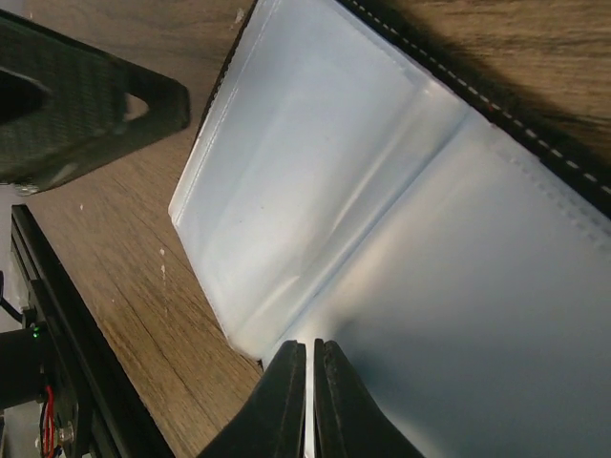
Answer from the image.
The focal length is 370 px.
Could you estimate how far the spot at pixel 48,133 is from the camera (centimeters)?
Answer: 8.5 centimeters.
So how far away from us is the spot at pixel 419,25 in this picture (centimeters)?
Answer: 8.3 centimeters.
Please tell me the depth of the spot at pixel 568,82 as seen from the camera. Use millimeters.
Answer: 64 millimeters.
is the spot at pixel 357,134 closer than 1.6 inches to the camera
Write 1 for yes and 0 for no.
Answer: 0
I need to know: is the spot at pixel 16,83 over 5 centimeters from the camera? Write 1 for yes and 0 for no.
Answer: 1
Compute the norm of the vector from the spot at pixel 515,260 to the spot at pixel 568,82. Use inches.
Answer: 1.3 inches.
